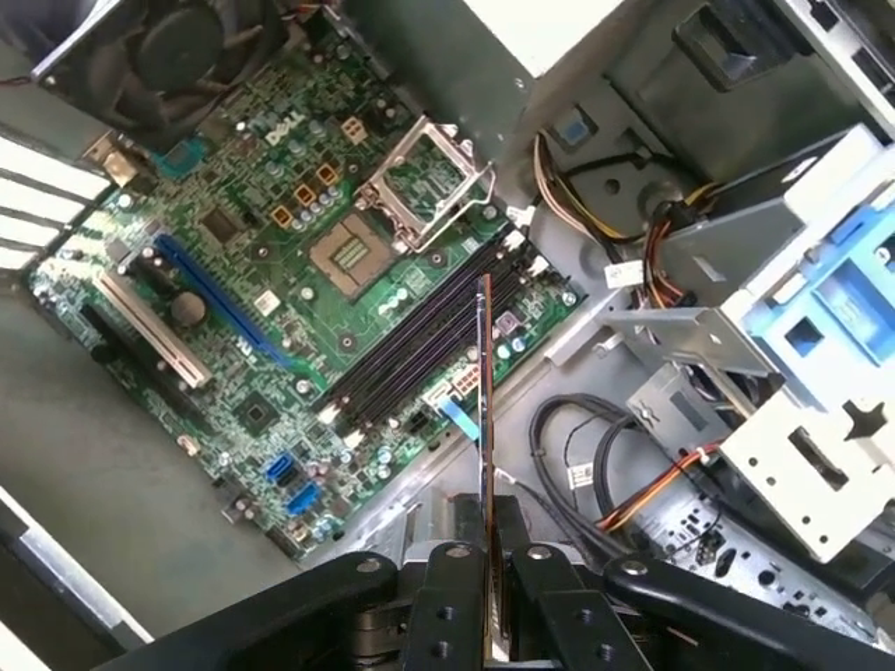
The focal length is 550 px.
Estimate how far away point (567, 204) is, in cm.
34.0
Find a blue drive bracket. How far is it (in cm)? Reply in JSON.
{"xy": [828, 336], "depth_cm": 19.1}
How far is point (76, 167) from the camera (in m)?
0.295
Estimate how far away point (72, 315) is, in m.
0.334
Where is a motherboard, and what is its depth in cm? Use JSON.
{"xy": [274, 297], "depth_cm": 33.7}
